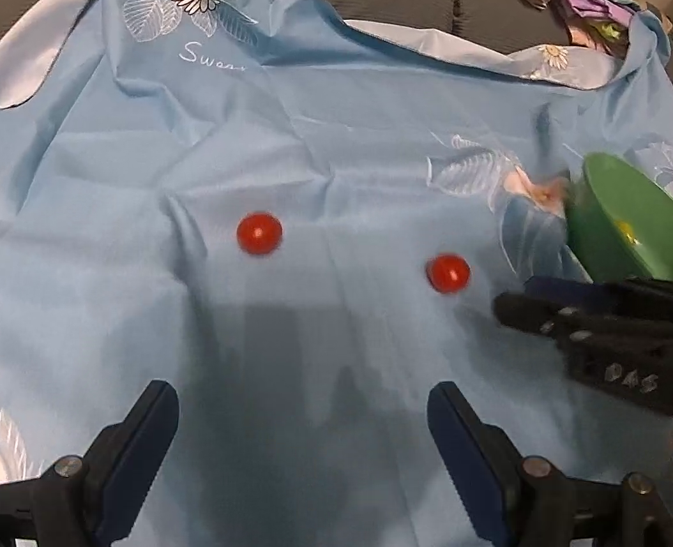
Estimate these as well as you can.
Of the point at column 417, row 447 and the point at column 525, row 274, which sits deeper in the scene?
The point at column 525, row 274
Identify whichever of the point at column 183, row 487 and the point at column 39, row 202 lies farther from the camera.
The point at column 39, row 202
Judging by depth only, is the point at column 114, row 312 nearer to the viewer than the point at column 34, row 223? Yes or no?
Yes
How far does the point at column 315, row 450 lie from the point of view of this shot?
17.8 centimetres
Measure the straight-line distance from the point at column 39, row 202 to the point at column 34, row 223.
2.0 centimetres
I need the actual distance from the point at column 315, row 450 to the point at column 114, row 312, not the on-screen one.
12.5 centimetres
